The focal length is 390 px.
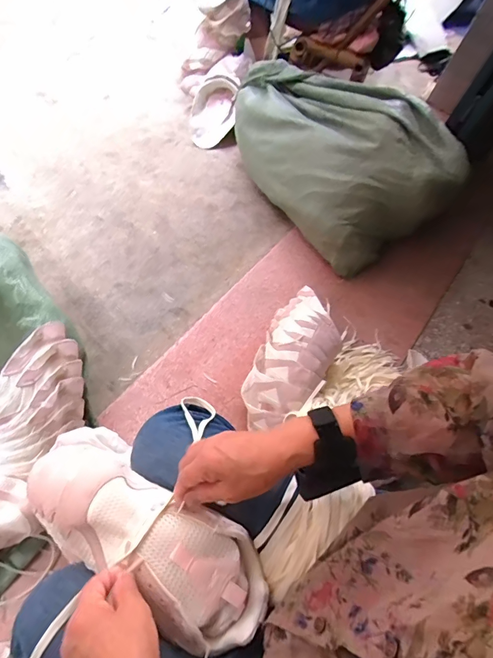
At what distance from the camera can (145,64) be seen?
1.543m

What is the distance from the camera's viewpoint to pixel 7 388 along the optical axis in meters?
0.636

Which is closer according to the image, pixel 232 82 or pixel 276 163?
pixel 276 163

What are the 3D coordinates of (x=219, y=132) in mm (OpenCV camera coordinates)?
(-100, -728, 1436)

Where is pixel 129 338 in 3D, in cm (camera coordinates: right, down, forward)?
(-30.2, 2.5, 100.1)

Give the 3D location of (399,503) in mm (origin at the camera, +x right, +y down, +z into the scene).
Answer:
(146, 168, 371)

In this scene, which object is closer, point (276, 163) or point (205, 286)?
point (205, 286)

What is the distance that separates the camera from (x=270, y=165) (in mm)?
1269

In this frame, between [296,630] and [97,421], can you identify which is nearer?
[296,630]

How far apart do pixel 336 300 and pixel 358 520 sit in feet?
2.760

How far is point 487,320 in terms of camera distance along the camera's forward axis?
1.231 meters

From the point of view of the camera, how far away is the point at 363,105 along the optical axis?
108.6cm

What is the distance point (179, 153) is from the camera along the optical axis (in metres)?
1.475

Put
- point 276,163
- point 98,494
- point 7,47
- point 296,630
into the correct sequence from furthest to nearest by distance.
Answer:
point 7,47, point 276,163, point 98,494, point 296,630

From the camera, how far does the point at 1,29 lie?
162.3 cm

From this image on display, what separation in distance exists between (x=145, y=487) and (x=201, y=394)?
0.515 m

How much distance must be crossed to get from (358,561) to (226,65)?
1.671m

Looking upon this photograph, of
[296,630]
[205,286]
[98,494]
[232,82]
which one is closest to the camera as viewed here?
[296,630]

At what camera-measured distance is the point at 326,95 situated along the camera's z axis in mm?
1166

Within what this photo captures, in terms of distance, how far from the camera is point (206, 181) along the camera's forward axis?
4.258 feet

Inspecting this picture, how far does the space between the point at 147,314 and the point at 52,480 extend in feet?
2.305

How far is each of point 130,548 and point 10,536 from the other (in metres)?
0.370

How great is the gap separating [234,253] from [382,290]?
461 mm
